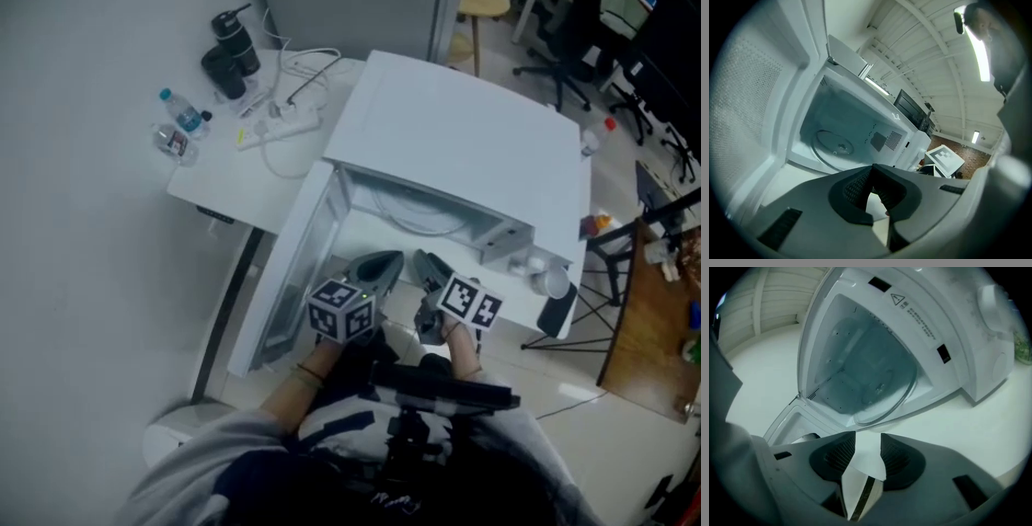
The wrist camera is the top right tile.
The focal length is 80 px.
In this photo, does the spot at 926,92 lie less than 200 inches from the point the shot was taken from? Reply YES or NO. YES.
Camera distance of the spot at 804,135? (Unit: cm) 19.3
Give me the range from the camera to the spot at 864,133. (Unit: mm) 445
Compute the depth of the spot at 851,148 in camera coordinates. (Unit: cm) 32.7
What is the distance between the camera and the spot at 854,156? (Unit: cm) 29.0
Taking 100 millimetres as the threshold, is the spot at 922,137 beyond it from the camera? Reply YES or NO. YES.
